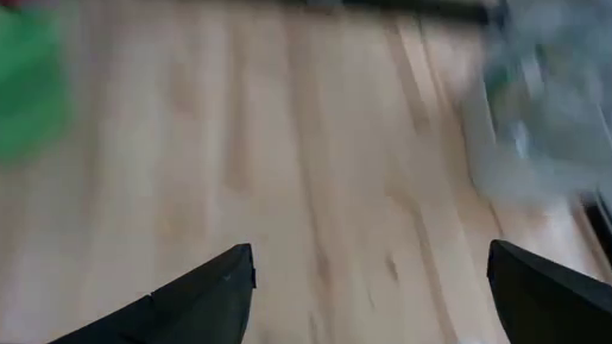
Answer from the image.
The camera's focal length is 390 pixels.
The green bucket seen at (16,81): nearer than 20 cm to the end effector's fingertips? Yes or no? Answer: No
